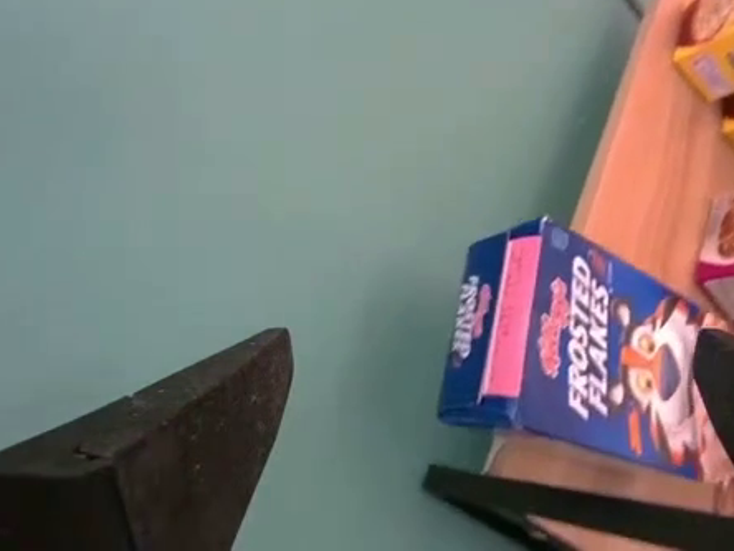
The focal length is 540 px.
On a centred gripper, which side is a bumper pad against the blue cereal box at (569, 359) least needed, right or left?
Left.
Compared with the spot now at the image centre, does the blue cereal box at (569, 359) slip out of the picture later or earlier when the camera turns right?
Later.
